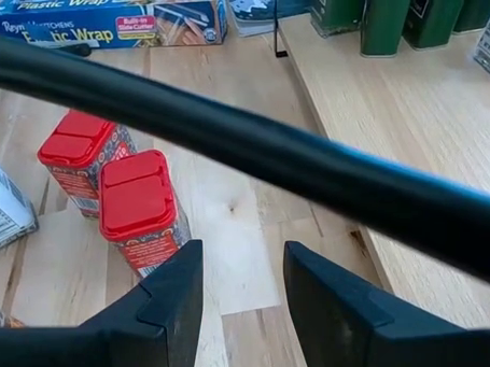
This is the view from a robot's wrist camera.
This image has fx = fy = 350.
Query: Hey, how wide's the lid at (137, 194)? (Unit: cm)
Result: about 4.6 cm
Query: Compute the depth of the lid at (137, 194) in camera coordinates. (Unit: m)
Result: about 0.221 m
